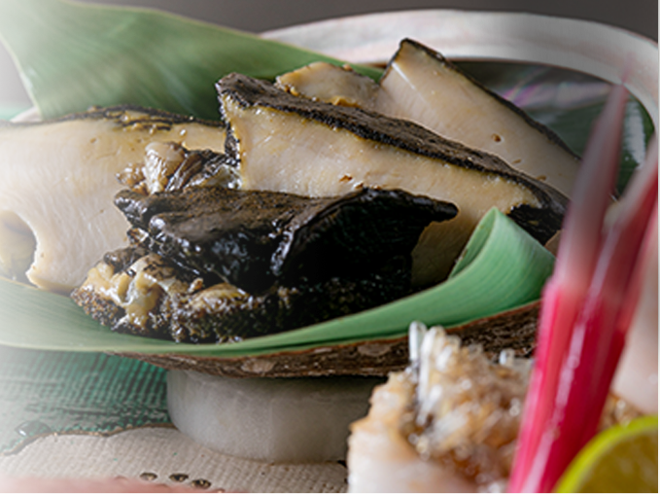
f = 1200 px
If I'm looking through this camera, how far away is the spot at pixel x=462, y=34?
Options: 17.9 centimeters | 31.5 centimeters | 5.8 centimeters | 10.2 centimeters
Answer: 31.5 centimeters
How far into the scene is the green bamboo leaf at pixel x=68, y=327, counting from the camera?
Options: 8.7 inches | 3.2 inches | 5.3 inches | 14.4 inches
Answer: 8.7 inches
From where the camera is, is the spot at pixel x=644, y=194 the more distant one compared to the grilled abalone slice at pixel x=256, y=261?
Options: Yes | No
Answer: No
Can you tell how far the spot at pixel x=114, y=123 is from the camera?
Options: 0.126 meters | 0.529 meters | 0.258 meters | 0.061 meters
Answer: 0.258 meters
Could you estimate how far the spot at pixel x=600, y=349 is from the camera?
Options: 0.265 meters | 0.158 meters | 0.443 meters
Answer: 0.158 meters
